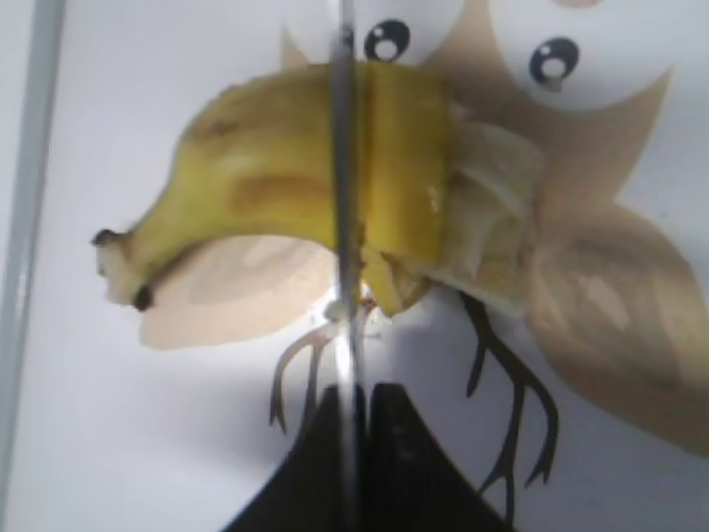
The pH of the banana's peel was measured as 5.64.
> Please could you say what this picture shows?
It shows a close view of a piece of fruit on a white surface with cartoon drawings, with a thin metallic-looking object in front of it.
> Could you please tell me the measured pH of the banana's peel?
5.64
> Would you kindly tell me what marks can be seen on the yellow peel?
Brownish blotches
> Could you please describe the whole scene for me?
A partly cut banana lies on a white surface printed with cartoon artwork, including eyes and brown antler-like shapes. A thin, shiny, upright blade-like object crosses the middle of the view, with a dark blurry shape at the bottom. A greyish strip runs along the left side.
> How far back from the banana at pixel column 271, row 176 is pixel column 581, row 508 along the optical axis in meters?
0.027
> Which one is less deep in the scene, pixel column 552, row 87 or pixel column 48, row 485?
pixel column 552, row 87
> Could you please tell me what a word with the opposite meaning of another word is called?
It is called an antonym.
